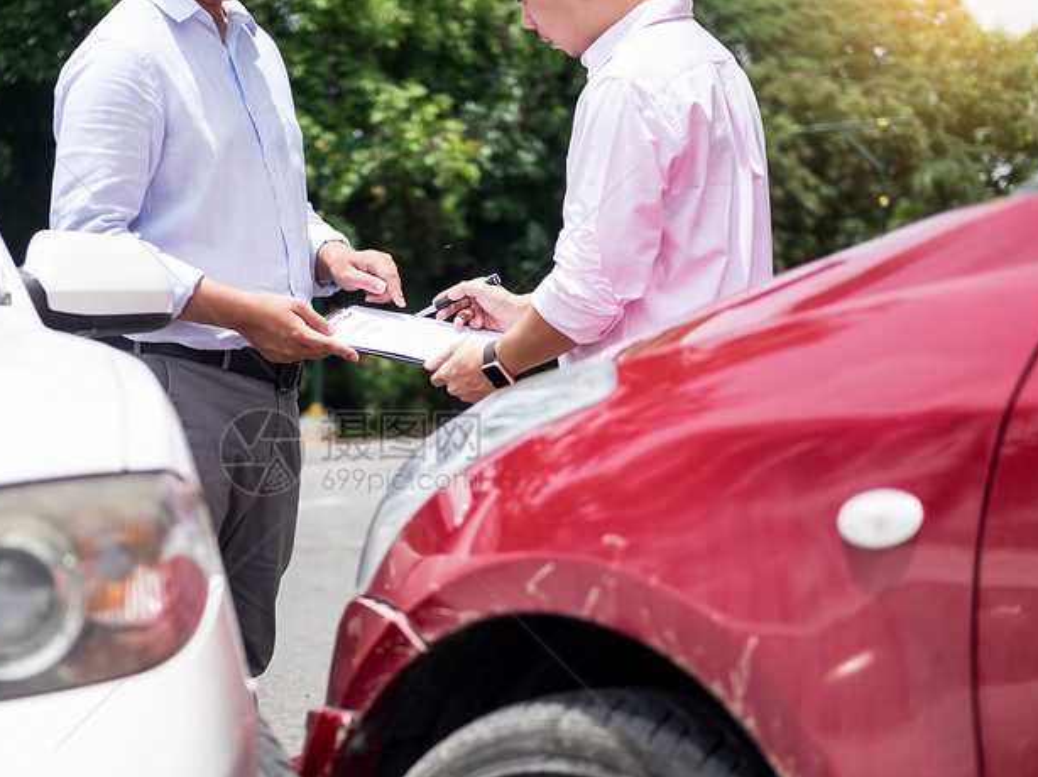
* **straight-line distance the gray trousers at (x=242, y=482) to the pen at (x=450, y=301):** 0.46 m
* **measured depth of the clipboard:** 3.61 m
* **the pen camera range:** 3.83 m
